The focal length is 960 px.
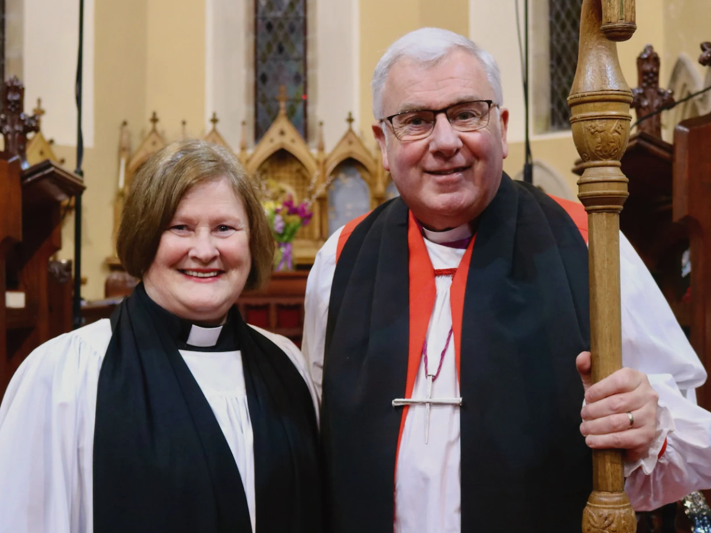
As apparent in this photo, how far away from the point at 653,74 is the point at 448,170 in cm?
318

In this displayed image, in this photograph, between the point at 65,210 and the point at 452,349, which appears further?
the point at 65,210

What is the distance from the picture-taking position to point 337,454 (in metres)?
2.02

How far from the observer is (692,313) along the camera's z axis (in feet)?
11.1

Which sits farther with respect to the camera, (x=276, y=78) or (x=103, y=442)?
(x=276, y=78)

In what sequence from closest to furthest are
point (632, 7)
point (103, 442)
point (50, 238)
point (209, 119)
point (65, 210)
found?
1. point (632, 7)
2. point (103, 442)
3. point (50, 238)
4. point (65, 210)
5. point (209, 119)

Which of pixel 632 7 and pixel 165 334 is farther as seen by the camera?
pixel 165 334

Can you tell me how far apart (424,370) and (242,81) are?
35.1 feet

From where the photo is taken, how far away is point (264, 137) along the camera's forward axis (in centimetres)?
1078

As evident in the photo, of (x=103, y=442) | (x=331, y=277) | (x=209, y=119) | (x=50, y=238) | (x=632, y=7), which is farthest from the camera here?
(x=209, y=119)

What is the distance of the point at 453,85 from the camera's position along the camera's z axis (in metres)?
2.03

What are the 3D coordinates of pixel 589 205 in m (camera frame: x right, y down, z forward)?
(0.37, -0.09, 1.50)

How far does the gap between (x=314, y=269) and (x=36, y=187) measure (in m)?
2.00

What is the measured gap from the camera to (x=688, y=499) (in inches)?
98.9

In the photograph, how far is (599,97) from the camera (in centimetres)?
151

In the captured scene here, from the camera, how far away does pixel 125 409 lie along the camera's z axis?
1910mm

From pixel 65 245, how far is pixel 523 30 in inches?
239

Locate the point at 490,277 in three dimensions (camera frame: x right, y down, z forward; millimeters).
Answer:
(290, 25, 2058)

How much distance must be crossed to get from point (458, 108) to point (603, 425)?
79cm

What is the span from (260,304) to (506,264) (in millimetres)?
4972

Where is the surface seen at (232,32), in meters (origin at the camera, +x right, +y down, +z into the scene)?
(-1.57, -2.99, 12.35)

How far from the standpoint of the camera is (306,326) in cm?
231

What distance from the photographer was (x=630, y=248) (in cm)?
207
